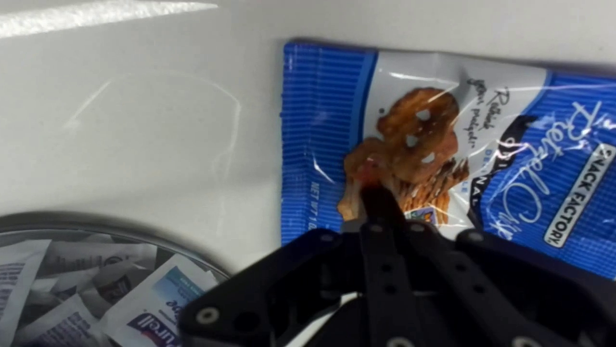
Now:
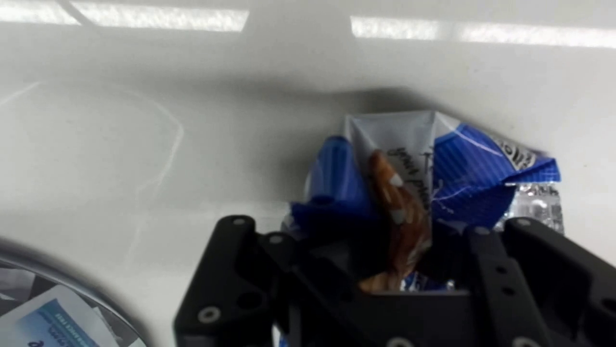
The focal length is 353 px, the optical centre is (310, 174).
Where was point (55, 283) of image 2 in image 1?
[173, 253]
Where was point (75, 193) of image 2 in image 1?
[179, 173]
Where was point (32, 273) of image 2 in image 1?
[154, 246]
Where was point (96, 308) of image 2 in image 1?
[209, 271]
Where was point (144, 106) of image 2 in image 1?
[230, 85]
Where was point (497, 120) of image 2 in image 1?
[584, 43]
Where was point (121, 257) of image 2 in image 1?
[222, 225]
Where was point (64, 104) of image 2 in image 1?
[162, 94]
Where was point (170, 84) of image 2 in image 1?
[252, 60]
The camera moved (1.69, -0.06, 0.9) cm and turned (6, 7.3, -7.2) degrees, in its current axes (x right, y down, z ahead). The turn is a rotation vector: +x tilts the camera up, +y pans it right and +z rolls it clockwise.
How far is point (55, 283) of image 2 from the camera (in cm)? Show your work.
In image 1: (173, 253)
Lens distortion: small
Without the rotation = (173, 253) rotated by (-6, -7.3, 7.2) degrees = (101, 277)
Parallax in x = 101 - 55 = 46 px
Pixels from centre = 101 - 310 = -209 px
Depth = (focal length · move right - pixels from centre · move ahead) / parallax = (353 · 1.69 - (-209) · 0.9) / 46 = (596.57 - (-188.1)) / 46 = 784.67 / 46 = 17.1 cm
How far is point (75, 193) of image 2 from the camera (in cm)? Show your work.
In image 1: (179, 173)
Lens distortion: small
Without the rotation = (179, 173) rotated by (-6, -7.3, 7.2) degrees = (123, 191)
Parallax in x = 123 - 75 = 48 px
Pixels from centre = 123 - 310 = -187 px
Depth = (focal length · move right - pixels from centre · move ahead) / parallax = (353 · 1.69 - (-187) · 0.9) / 48 = (596.57 - (-168.3)) / 48 = 764.87 / 48 = 15.9 cm
